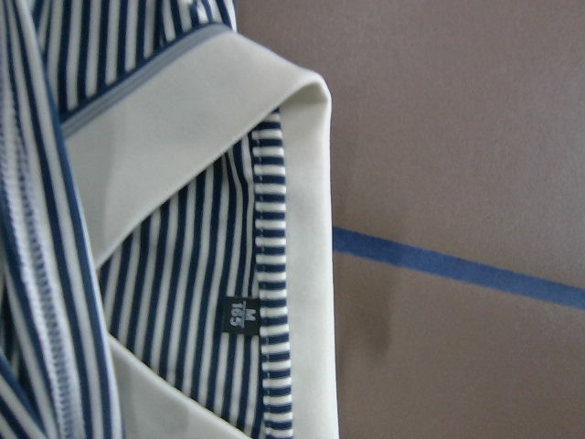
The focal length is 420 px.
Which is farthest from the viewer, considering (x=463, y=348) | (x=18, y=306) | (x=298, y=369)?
(x=463, y=348)

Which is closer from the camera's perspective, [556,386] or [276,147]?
[276,147]

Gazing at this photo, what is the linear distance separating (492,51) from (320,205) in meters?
0.11

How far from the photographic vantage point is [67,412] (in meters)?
0.15

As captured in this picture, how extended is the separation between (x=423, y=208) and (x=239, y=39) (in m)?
0.10

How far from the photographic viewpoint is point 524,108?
0.20 m

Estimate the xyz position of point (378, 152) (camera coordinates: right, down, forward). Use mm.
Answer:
(36, -28, 180)

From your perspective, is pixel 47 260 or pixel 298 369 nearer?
pixel 47 260

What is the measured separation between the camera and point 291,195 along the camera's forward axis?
161 mm

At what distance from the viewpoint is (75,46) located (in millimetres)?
143

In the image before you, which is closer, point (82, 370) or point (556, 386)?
point (82, 370)

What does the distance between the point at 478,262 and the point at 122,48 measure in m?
0.17

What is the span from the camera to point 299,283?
0.545ft

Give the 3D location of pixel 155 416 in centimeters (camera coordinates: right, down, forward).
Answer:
(-5.1, 7.4, 15.7)

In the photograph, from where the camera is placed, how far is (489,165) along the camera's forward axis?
19.3 centimetres

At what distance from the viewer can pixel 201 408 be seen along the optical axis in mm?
161

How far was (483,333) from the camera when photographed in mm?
197

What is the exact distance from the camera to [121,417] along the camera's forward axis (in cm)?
15.5

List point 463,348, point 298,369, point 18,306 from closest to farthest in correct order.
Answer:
1. point 18,306
2. point 298,369
3. point 463,348

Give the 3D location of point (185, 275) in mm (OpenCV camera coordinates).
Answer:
(-41, 22, 158)

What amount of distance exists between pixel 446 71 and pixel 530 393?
15.8cm

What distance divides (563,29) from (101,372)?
24.6 centimetres

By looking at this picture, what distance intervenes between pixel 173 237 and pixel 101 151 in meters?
0.04
